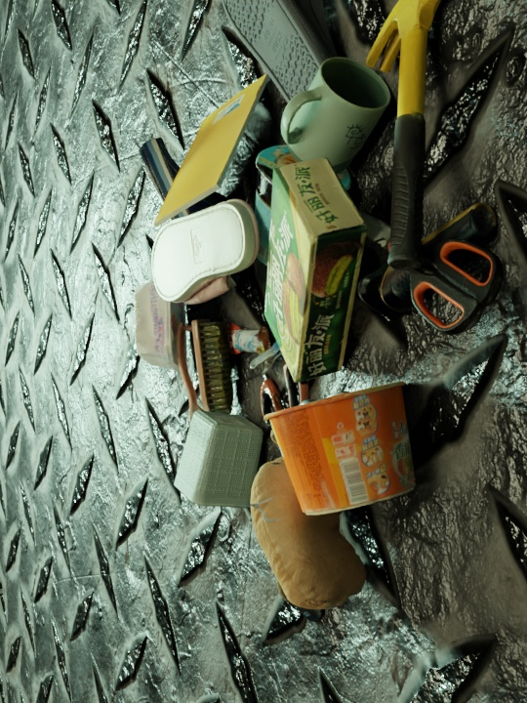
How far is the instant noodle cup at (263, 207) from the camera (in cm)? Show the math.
Opposite edges: (264, 148), (264, 262)
True span parallel to the image plane ≈ 13.3 cm
Apparent span = 262 - 148 = 114 px
Focal length ≈ 900 px
Depth = focal length × true span / apparent span = 900 × 13.3 / 114 = 105.0 cm
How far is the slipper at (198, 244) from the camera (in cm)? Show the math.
Opposite edges: (151, 270), (258, 233)
True span parallel to the image plane ≈ 14.5 cm
Apparent span = √((258 - 151)² + (270 - 233)²) = 113 px
Depth = focal length × true span / apparent span = 900 × 14.5 / 113 = 115.5 cm
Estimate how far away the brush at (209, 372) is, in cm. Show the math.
Opposite edges: (208, 320), (217, 413)
True span parallel to the image plane ≈ 13.3 cm
Apparent span = √((217 - 208)² + (413 - 320)²) = 93 px
Depth = focal length × true span / apparent span = 900 × 13.3 / 93 = 128.7 cm
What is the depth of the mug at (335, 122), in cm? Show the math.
Opposite edges: (363, 64), (302, 159)
True span parallel to the image plane ≈ 12.3 cm
Apparent span = √((363 - 302)² + (159 - 64)²) = 113 px
Depth = focal length × true span / apparent span = 900 × 12.3 / 113 = 98.0 cm
